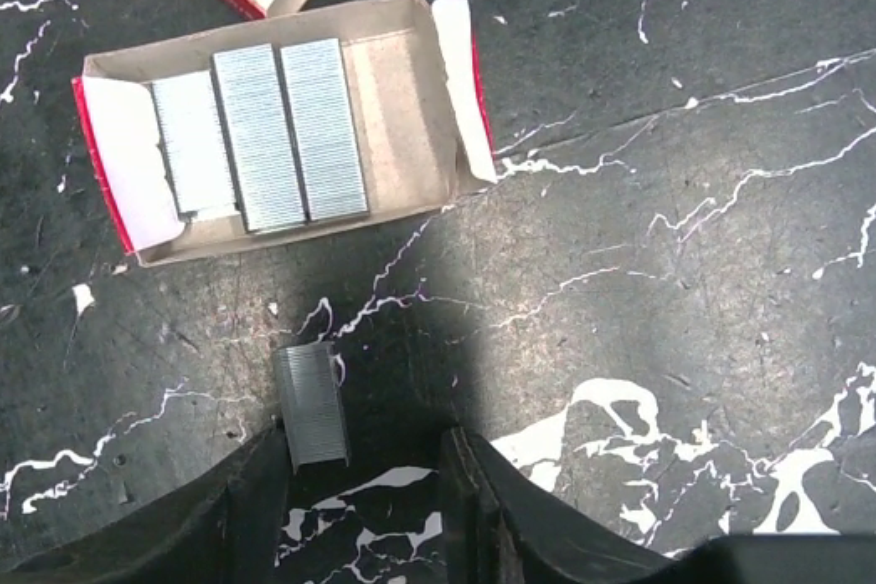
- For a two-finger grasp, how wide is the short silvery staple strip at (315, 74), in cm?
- 1.2cm.
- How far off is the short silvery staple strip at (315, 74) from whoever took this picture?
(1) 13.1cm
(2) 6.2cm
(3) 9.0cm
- 1
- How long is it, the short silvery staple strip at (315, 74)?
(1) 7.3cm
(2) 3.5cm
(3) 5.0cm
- 2
